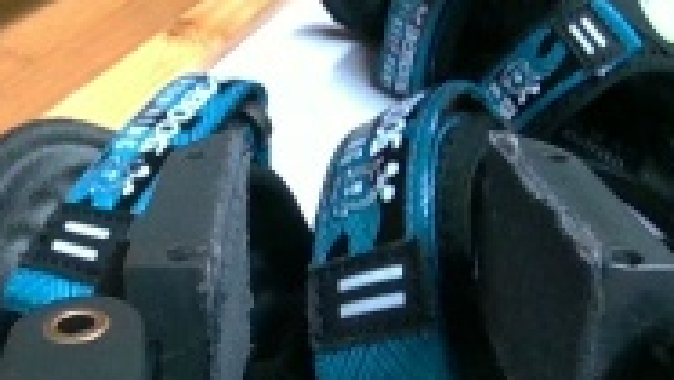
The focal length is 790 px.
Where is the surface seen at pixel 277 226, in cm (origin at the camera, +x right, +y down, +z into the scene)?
(-1.1, 0.7, 14.7)

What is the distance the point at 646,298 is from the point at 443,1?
186 mm

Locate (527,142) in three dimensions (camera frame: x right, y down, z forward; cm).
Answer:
(2.3, -0.6, 9.9)

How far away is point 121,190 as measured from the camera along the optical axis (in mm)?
125

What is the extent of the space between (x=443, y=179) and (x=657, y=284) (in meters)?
0.041

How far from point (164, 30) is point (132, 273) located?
0.214 metres

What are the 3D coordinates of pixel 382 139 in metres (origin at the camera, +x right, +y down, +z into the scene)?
(0.007, -0.008, 0.117)

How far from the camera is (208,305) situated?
75 mm

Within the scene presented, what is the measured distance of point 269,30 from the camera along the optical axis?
30.7cm

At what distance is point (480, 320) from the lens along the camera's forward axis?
0.330ft

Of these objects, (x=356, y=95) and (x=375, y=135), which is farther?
(x=356, y=95)

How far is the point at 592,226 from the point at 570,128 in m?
0.195

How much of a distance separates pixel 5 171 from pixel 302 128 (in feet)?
0.374

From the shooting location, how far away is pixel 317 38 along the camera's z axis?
30.8 cm

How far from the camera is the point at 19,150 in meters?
0.172

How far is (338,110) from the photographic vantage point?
0.897 ft

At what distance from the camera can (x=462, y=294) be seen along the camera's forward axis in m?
0.102

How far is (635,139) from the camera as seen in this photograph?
0.878 feet

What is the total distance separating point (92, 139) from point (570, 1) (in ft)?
0.450

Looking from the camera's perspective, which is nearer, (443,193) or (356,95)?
(443,193)
